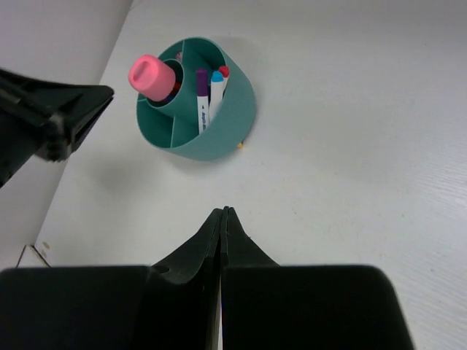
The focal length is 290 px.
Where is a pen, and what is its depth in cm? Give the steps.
Position in the image: (217, 79)
Edges: (215, 115), (218, 72)
Span in the image = √((218 − 215)² + (115 − 72)²) = 43 px
True span ≈ 4.7 cm
Depth = focal length × true span / span in the image = 290 × 4.7 / 43 = 31.7 cm
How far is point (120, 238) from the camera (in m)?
0.501
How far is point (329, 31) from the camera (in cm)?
37.1
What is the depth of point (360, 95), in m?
0.337
